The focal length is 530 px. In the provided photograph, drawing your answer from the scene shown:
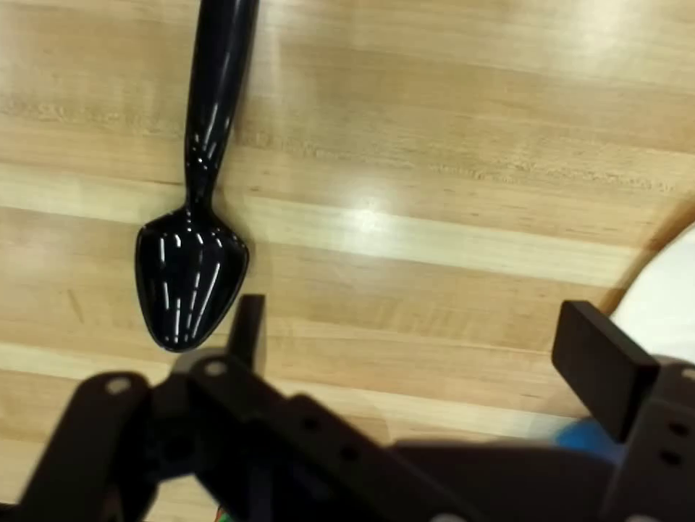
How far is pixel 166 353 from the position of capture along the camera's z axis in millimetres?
336

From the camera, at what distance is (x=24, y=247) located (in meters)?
0.29

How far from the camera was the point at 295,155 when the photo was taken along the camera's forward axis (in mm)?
258

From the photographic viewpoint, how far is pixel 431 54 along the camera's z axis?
231 mm

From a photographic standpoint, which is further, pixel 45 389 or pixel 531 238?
pixel 45 389

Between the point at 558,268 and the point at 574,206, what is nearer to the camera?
the point at 574,206

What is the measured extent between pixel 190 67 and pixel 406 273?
0.501ft

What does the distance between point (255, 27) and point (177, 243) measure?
0.359 ft

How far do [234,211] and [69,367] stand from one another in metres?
0.18

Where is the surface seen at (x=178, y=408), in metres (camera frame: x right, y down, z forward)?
(-0.035, 0.030, 0.107)

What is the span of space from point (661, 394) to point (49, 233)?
0.957 feet

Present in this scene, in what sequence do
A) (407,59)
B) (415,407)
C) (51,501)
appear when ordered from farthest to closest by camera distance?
(415,407)
(407,59)
(51,501)

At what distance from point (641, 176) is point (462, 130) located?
90 mm

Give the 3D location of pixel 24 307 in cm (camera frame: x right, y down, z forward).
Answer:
(-19.9, 2.9, 31.7)

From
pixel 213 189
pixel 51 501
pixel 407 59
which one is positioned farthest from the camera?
pixel 213 189

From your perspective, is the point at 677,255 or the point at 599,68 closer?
the point at 599,68

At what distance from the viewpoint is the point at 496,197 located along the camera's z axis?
0.883 ft

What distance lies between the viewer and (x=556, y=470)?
90 mm

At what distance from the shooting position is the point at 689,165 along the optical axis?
0.26 m

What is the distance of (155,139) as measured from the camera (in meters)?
0.25

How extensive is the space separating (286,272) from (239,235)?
0.112ft

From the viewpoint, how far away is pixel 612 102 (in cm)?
24.2

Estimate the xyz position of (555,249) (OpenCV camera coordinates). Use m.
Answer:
(0.109, -0.006, 0.286)
